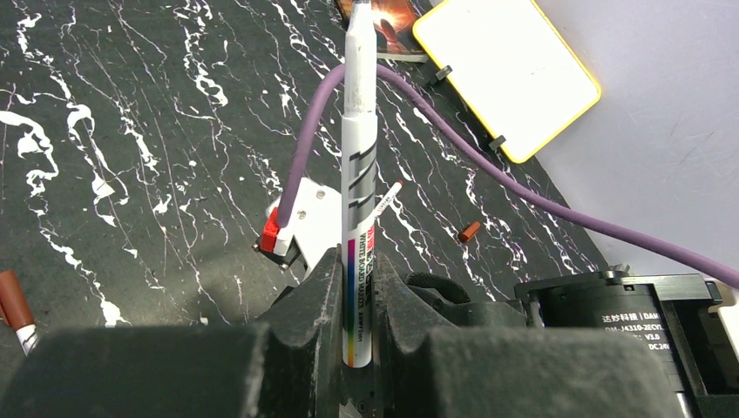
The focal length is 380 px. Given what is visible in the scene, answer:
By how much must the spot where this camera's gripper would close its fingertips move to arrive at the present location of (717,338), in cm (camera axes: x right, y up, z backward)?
(15.8, -3.6, -1.4)

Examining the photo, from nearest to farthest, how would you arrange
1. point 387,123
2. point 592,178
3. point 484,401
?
point 484,401, point 387,123, point 592,178

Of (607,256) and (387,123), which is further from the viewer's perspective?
(607,256)

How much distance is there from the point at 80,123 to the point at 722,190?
86.6cm

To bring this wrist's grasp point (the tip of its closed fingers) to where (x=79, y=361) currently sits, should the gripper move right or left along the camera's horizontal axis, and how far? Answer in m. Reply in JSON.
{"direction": "left", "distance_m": 0.022}

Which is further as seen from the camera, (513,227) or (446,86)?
(446,86)

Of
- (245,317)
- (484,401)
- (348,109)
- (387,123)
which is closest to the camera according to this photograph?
(484,401)

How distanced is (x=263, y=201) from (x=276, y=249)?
206 millimetres

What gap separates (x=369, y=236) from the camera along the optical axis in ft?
0.377

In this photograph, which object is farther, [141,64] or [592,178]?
[592,178]

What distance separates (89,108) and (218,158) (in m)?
0.118

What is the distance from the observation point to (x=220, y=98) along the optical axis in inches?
16.36

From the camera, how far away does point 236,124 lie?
1.351 feet

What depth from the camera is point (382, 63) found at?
59.4 cm

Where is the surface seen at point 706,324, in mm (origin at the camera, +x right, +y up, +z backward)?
(153, -50, -166)

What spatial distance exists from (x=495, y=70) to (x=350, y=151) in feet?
2.039

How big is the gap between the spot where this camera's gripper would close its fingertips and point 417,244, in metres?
0.341

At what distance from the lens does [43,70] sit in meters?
0.331

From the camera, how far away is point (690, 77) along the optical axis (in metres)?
0.571

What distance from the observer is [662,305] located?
6.67 inches

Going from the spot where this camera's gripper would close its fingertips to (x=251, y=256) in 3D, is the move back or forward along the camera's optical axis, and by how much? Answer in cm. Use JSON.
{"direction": "forward", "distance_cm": 21.4}

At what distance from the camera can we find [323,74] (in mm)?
515

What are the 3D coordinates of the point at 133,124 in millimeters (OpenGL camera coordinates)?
(-217, 83, -353)

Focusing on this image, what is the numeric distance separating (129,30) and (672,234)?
2.861ft

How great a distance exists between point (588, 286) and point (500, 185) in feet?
1.543

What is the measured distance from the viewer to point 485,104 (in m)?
0.633

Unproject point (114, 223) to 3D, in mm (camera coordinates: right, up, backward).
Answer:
(-208, -9, -312)
